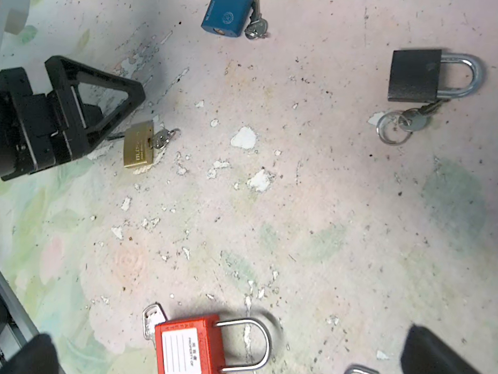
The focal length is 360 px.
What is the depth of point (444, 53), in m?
0.234
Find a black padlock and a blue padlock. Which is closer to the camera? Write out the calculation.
Black padlock: pixel (415, 74), depth ≈ 23.1 cm
Blue padlock: pixel (229, 12), depth ≈ 30.9 cm
Compare the depths: 23.1 < 30.9
Answer: black padlock
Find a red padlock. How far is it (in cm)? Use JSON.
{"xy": [190, 343], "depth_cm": 25.2}
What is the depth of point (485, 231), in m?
0.207
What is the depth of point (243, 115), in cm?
29.6
